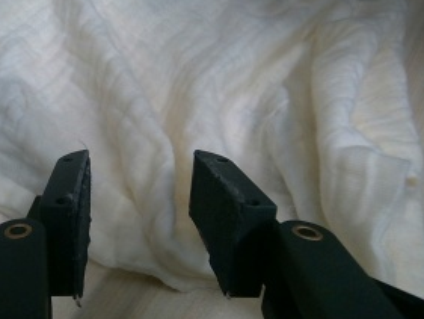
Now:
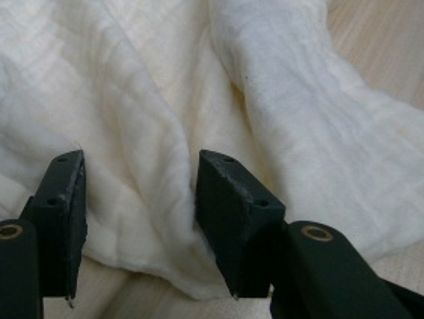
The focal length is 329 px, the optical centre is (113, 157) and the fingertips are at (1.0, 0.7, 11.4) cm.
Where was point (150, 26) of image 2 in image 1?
[149, 56]
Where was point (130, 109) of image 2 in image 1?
[129, 130]
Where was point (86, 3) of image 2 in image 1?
[94, 37]
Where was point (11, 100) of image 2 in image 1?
[27, 119]
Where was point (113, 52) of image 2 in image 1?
[116, 80]
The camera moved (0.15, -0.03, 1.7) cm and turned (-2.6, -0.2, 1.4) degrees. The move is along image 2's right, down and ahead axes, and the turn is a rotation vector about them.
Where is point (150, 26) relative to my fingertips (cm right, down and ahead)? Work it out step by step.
Same point in image 1: (149, 56)
Lens distortion: small, but the shift is too small to rely on once the turn is undone
Depth by eye: about 14.5 cm
Right of the camera = (x - centre x) * depth / focal length = (150 - 113) * 14.5 / 329 = 1.6 cm
Down from the camera = (y - centre y) * depth / focal length = (26 - 157) * 14.5 / 329 = -5.8 cm
Offset = (right, down, depth) - fingertips = (1.6, -5.8, 14.5) - (1.0, 0.7, 11.4) = (0.6, -6.5, 3.1) cm
Between the fingers? no
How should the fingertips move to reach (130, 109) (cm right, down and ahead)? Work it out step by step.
Same point in image 1: (129, 130)
Lens distortion: small
With the camera's turn undone = (129, 130) rotated by (2.6, 0.2, -1.4) degrees = (129, 114)
Shift in y = 114 - 109 = 5 px, too small to triangulate
Depth by eye: about 10.3 cm
Right of the camera = (x - centre x) * depth / focal length = (130 - 113) * 10.3 / 329 = 0.5 cm
Down from the camera = (y - centre y) * depth / focal length = (109 - 157) * 10.3 / 329 = -1.5 cm
Offset = (right, down, depth) - fingertips = (0.5, -1.5, 10.3) - (1.0, 0.7, 11.4) = (-0.5, -2.2, -1.1) cm
Between the fingers? no
